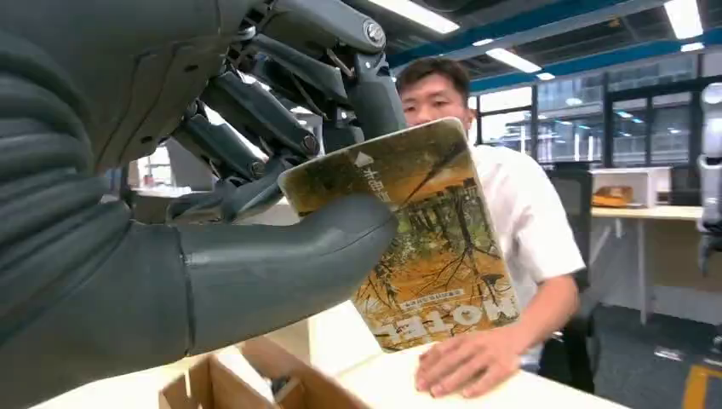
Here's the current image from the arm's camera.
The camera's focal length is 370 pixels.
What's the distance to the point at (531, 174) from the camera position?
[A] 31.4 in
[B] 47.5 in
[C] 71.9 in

A

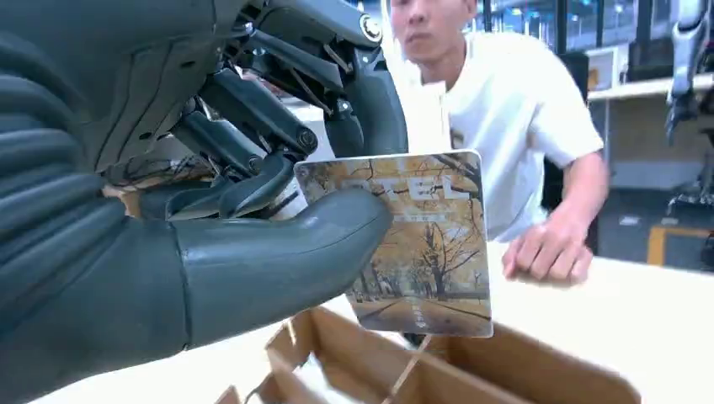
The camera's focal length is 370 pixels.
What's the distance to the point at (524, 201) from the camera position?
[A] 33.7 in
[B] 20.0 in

A

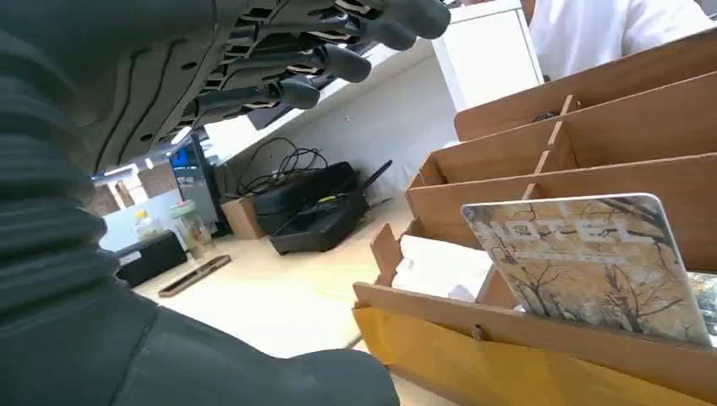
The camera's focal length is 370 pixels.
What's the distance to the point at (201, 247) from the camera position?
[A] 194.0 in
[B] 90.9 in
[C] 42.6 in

C

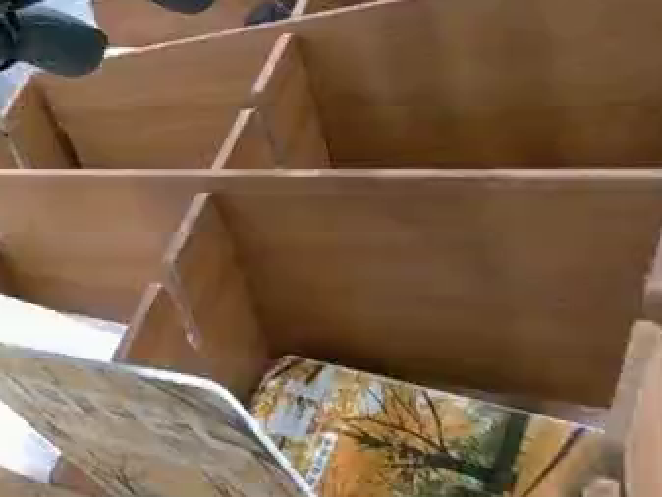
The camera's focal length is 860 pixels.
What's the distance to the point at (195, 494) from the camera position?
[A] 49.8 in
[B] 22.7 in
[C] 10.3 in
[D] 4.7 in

D

